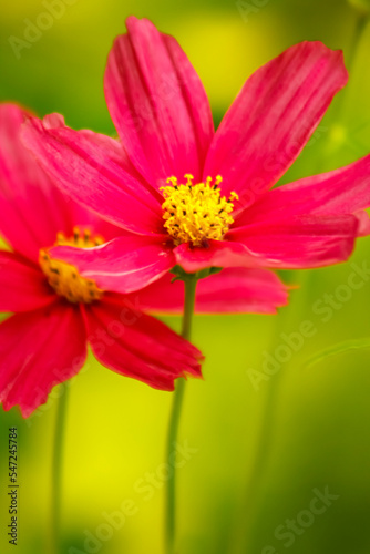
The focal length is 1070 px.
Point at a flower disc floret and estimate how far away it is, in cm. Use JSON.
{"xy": [70, 272], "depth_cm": 19.2}
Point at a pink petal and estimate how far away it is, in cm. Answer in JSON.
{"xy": [156, 103], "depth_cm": 18.8}
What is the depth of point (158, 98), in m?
0.189
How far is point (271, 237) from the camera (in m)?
0.176
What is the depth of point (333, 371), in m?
0.220
